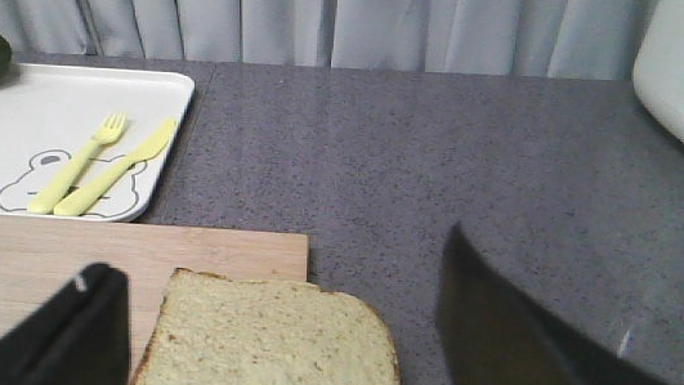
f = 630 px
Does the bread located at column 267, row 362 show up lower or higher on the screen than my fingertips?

lower

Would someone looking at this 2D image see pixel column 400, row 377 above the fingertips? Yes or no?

no

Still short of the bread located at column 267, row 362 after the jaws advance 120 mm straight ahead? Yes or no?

yes

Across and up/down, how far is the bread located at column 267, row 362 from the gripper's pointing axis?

left 5 mm, down 172 mm

